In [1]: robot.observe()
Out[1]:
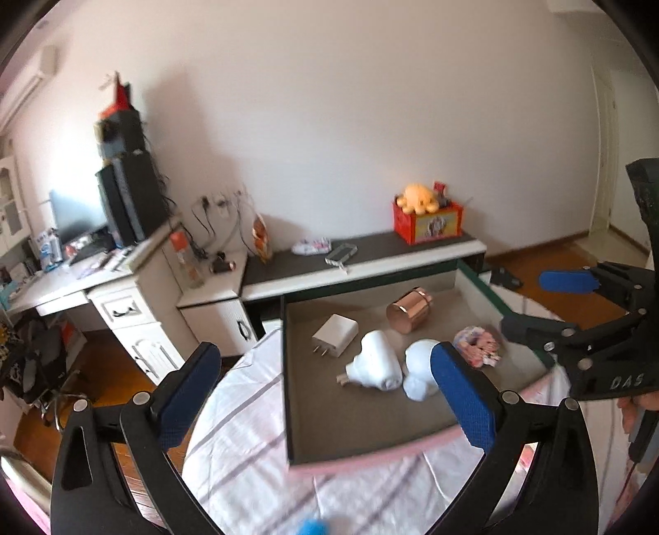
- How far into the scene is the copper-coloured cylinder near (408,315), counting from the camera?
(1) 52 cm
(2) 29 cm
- (2) 29 cm
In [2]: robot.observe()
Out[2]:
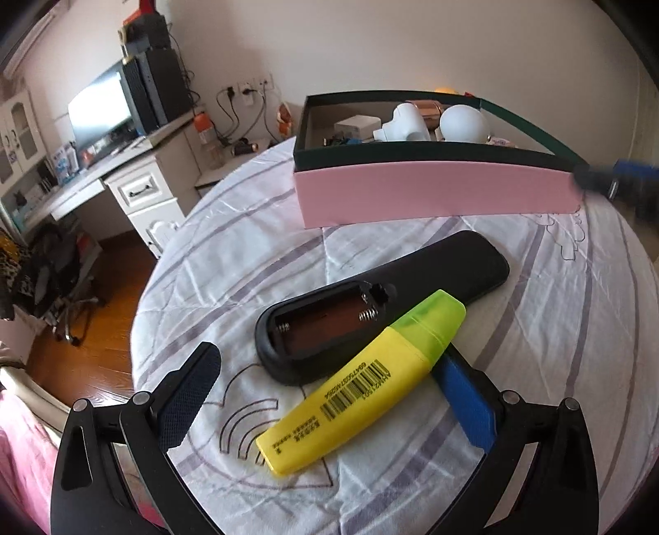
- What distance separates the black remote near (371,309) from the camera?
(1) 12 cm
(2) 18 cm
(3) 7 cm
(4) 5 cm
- (1) 12 cm
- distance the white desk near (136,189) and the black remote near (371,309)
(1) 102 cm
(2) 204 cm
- (1) 102 cm
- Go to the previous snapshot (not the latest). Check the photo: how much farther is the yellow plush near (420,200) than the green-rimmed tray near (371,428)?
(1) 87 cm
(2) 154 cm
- (1) 87 cm
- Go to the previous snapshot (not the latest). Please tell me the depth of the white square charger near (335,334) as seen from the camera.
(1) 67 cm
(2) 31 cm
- (2) 31 cm
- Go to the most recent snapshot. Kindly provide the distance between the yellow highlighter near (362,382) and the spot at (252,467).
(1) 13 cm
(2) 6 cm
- (2) 6 cm
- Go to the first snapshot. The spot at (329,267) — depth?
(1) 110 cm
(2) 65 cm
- (1) 110 cm
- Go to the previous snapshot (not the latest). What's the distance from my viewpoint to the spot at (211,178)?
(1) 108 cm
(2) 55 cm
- (1) 108 cm
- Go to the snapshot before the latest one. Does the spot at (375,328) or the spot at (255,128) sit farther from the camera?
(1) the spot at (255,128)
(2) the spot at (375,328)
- (1) the spot at (255,128)
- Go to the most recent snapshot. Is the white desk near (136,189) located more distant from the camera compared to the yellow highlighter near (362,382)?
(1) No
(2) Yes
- (2) Yes
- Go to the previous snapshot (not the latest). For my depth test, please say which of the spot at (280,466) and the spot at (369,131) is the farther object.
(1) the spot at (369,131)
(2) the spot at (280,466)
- (1) the spot at (369,131)
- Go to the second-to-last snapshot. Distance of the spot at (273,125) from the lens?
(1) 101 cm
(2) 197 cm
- (1) 101 cm
